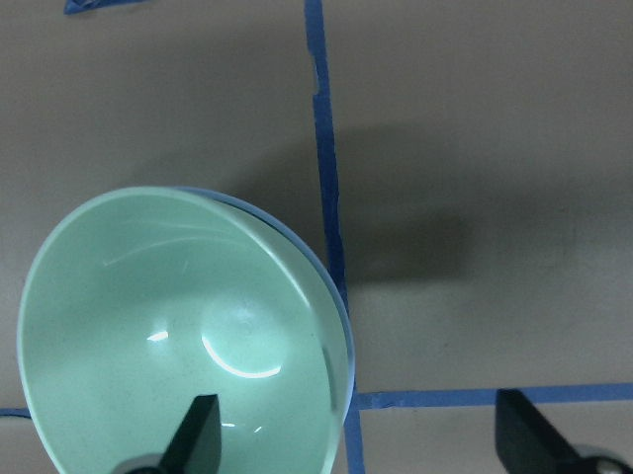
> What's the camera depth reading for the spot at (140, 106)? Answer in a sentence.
Judging by eye, the spot at (140, 106) is 25.3 centimetres from the camera.
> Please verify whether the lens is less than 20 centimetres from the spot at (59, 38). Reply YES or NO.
NO
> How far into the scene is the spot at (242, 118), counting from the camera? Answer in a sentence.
In this image, the depth of the spot at (242, 118) is roughly 24.8 centimetres.
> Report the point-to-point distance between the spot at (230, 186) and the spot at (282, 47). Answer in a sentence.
The distance separating the spot at (230, 186) and the spot at (282, 47) is roughly 7.9 centimetres.
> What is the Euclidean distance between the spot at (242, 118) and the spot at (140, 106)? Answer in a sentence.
The straight-line distance between the spot at (242, 118) and the spot at (140, 106) is 5.8 centimetres.
